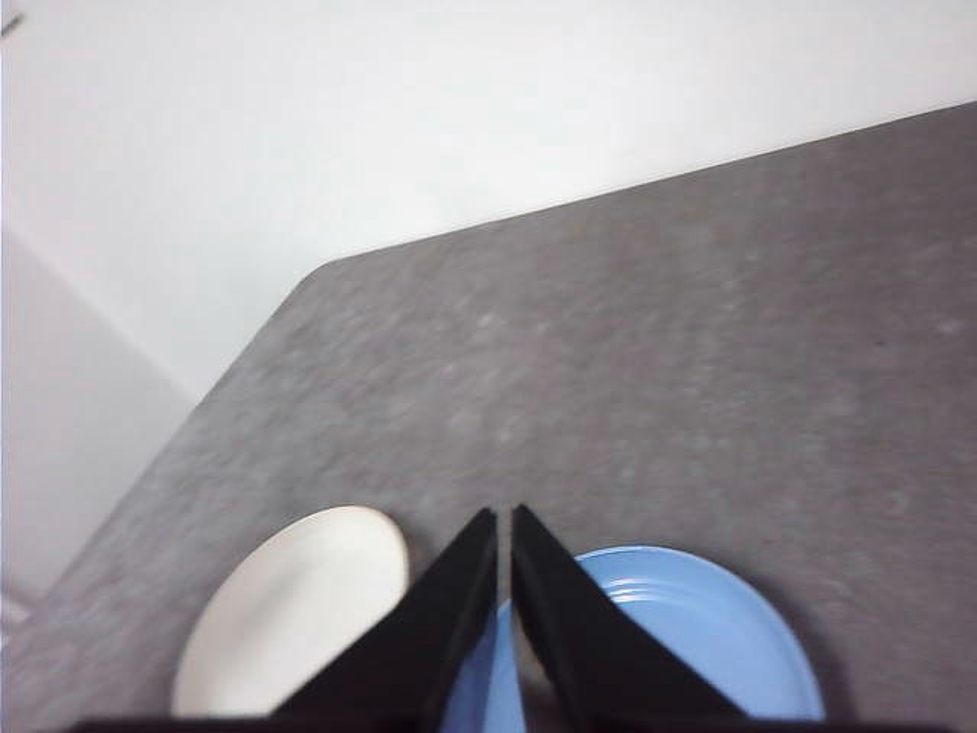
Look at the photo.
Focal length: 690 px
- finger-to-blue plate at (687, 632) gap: 0.299 m
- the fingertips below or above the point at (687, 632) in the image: above
